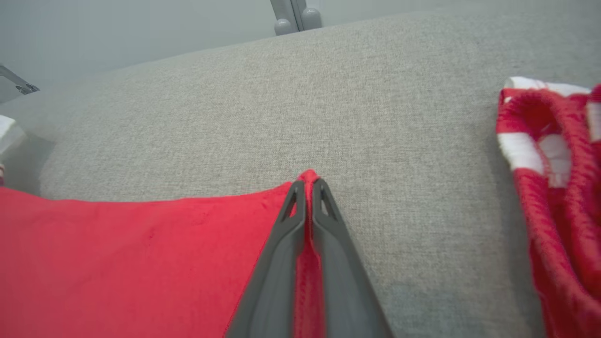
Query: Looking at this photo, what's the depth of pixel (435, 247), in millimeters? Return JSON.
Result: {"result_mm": 100}
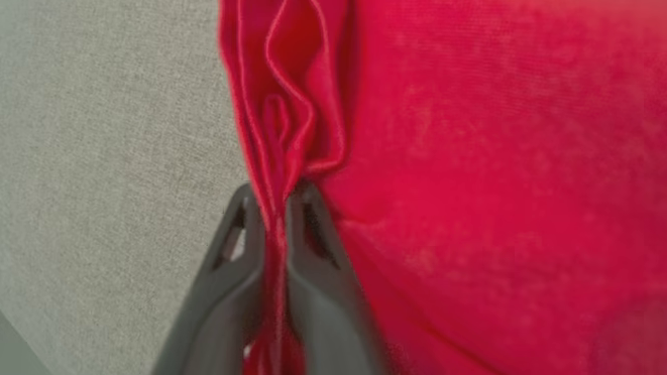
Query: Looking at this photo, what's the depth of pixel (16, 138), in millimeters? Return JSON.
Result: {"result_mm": 290}
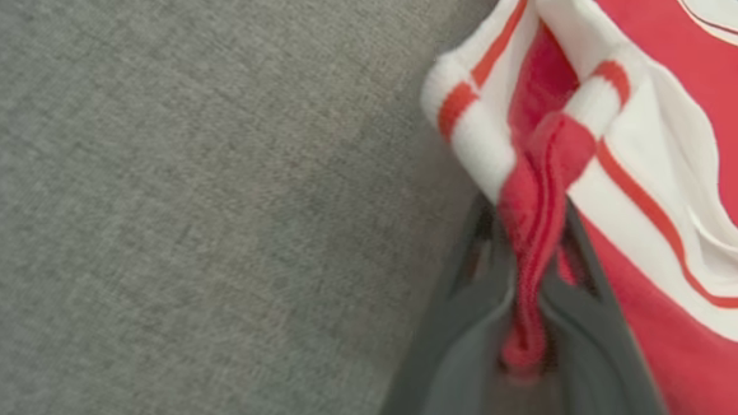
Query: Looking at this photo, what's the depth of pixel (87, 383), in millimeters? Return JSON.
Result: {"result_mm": 103}
